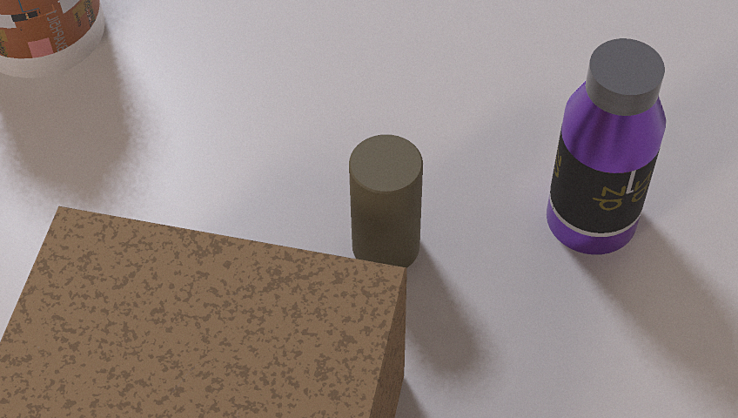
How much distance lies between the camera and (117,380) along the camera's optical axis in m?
0.455

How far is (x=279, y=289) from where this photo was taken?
47.6 centimetres

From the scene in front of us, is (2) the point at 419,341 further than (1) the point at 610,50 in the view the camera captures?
Yes

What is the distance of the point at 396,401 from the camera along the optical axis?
0.536m

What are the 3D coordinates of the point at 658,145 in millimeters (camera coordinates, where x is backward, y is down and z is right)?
(-535, -26, 121)

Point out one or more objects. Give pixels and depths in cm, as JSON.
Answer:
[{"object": "bottle", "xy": [607, 149], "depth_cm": 52.6}]

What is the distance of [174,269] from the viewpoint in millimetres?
481

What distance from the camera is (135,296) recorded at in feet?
1.558

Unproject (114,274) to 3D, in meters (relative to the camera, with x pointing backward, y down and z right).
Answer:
(-0.480, 0.025, -0.096)

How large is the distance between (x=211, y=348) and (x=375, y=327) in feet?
0.196

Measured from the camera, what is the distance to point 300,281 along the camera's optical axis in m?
0.478

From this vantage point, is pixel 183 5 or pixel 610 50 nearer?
pixel 610 50

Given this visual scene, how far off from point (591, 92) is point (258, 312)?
0.162 m

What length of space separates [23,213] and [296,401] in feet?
0.715

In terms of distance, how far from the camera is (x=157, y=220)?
602 millimetres

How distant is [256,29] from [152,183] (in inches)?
4.29

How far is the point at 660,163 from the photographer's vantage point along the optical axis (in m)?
0.618

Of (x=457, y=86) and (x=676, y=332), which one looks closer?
(x=676, y=332)
